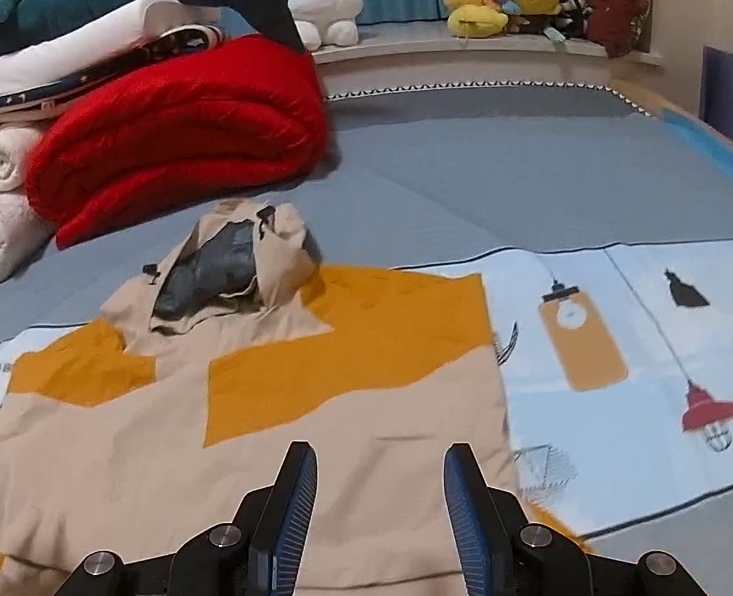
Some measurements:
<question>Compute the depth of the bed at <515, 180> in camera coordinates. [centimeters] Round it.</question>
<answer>around 61 cm</answer>
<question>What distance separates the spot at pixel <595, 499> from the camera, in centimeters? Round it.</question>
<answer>around 25 cm</answer>
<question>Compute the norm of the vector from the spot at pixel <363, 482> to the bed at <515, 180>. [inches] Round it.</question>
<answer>around 20 in</answer>
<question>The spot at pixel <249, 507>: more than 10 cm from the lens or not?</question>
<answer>no</answer>
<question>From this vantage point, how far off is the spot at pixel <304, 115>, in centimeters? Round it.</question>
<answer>around 63 cm</answer>
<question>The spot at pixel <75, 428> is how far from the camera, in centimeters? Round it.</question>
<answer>around 35 cm</answer>
